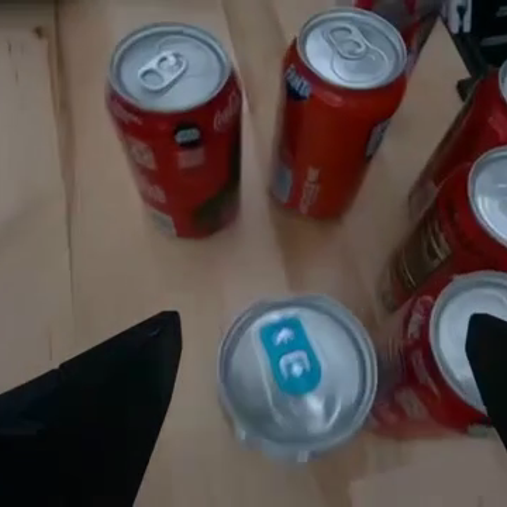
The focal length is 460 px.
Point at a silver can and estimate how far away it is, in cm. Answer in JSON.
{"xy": [299, 372], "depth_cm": 14.6}
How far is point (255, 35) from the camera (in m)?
0.387
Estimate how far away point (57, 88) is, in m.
0.345
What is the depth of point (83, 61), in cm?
35.8
